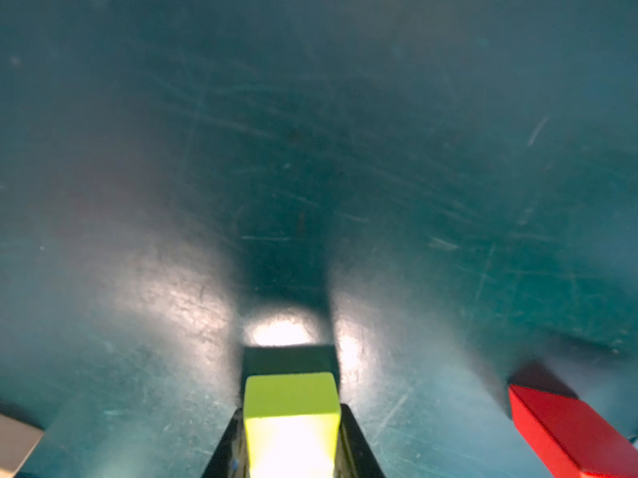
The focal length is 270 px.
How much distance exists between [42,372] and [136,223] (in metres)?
0.07

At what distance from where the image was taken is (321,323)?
0.08 metres

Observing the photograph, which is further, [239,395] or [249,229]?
[239,395]

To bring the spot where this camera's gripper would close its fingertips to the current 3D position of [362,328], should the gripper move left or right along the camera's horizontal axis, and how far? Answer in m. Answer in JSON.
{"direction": "right", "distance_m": 0.023}

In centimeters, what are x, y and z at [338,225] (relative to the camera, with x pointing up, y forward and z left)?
(0.3, 6.9, -0.5)

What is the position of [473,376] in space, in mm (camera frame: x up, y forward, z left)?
(-45, 98, -53)

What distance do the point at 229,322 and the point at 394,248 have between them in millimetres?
51

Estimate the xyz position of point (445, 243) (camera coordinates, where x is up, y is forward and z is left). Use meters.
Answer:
(-0.001, 0.075, -0.033)

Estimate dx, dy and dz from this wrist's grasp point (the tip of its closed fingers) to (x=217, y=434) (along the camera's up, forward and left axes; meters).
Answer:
(-0.018, 0.005, 0.029)

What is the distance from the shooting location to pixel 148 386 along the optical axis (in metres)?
0.08

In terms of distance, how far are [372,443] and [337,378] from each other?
1.58 inches

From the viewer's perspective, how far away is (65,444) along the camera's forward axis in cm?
9.2

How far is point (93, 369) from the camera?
0.08 metres

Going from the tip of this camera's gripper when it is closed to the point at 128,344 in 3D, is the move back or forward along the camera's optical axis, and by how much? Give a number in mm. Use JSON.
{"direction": "back", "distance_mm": 17}

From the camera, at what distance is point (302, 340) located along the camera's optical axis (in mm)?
83

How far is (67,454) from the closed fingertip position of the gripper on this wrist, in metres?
0.09

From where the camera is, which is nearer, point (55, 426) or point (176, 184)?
point (176, 184)

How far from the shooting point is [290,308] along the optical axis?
0.254ft

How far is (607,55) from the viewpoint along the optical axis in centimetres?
6.1

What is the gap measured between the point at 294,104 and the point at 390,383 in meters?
0.09

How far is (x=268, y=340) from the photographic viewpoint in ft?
0.27

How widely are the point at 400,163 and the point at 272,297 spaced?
0.152 feet

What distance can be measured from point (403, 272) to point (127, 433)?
114 mm

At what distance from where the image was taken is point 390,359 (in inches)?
3.56
